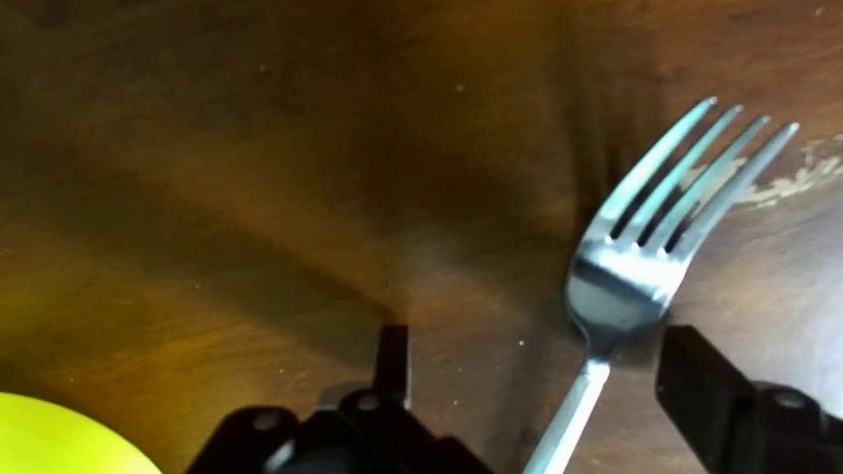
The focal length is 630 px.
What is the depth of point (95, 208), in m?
0.146
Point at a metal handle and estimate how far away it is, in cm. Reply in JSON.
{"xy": [550, 458], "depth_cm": 17.5}
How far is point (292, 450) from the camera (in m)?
0.111
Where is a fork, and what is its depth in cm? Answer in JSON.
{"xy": [630, 263], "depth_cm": 14.8}
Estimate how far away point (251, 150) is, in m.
0.140
